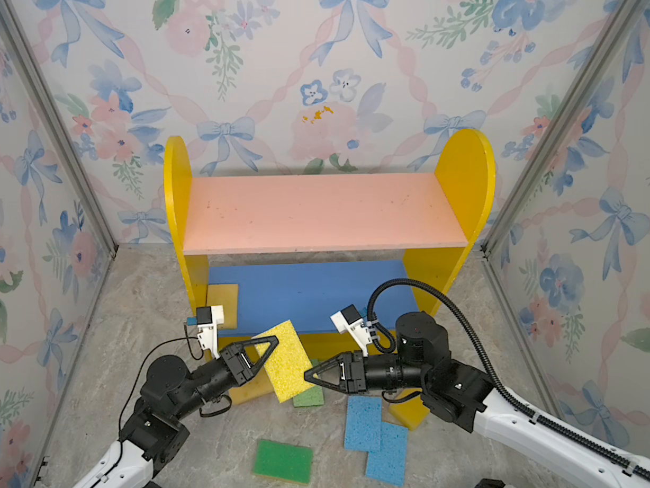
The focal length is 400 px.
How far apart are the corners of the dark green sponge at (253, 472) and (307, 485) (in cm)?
11.4
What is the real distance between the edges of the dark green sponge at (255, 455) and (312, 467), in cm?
11.9
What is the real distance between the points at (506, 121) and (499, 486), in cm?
81.1
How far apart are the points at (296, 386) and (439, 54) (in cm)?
75.8
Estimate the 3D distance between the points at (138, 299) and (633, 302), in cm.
113.0
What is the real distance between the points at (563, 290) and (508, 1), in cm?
64.2
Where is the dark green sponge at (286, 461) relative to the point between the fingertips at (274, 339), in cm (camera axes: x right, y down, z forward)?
2.3, 27.1, 13.0
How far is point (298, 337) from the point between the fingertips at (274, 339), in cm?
4.1
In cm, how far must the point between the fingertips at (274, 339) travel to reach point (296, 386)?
8.8
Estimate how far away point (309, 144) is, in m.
1.00
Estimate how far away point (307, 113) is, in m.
0.95
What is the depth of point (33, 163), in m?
0.88
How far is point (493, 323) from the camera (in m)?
1.06
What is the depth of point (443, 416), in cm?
56.1
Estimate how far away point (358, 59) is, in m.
0.86
